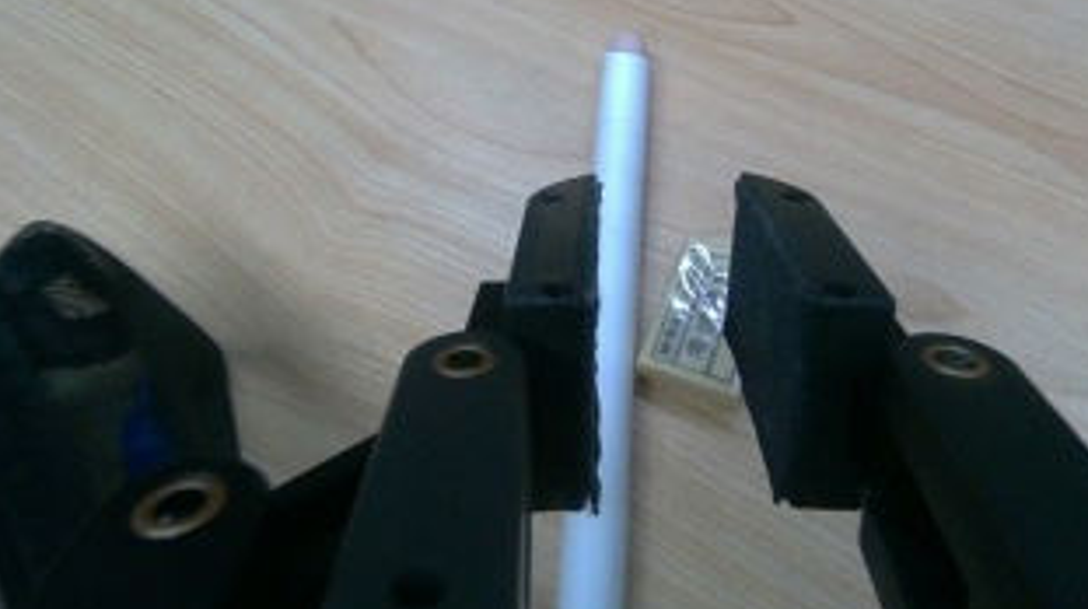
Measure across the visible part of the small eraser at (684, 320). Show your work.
Real size ≈ 2.9 cm
Edges: (680, 254), (689, 383)
Size in the image = √((689 − 680)² + (383 − 254)²) = 129 px
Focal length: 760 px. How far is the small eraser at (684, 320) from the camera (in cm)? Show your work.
Distance = focal length × real size ÷ size in the image = 760 × 2.9 ÷ 129 = 17.1 cm
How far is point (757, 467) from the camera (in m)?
0.159
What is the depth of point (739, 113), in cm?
20.2
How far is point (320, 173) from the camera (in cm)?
20.6
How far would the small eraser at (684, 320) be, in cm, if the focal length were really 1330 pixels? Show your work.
Distance = focal length × real size ÷ size in the image = 1330 × 2.9 ÷ 129 = 29.9 cm
